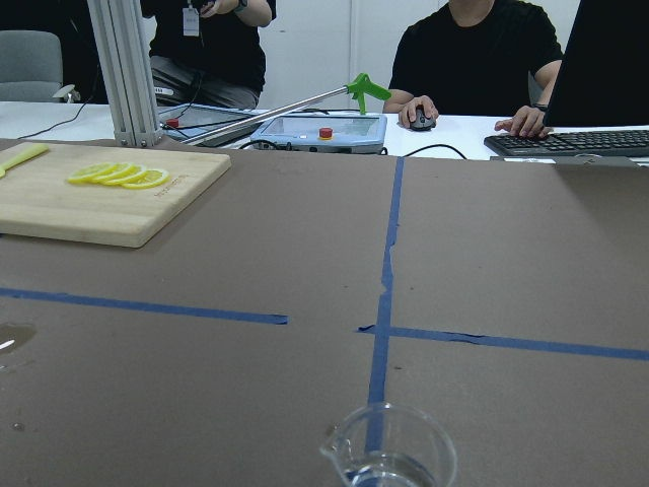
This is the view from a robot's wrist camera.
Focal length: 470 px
Operator: please estimate depth for the spot at (480, 391)
Measure in m. Answer in JSON.
Robot: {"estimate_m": 0.293}
Operator: Give me the range from the camera to the spot at (126, 105). Measure in m. Answer in JSON.
Robot: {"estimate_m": 0.686}
Operator: The spot at (293, 317) or the spot at (426, 388): which one is farther away from the camera? Answer in JSON.
Robot: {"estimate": "spot at (293, 317)"}
Operator: Which one is deeper in the image, the spot at (82, 336) or the spot at (147, 157)? Answer in JSON.
Robot: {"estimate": "spot at (147, 157)"}
Operator: the depth at the spot at (192, 121) in m? Answer in JSON.
Robot: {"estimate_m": 1.150}
Operator: How far would I have to move to get from the spot at (192, 121) to the spot at (480, 391) in a straight line in m? Answer in JSON.
Robot: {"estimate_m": 1.032}
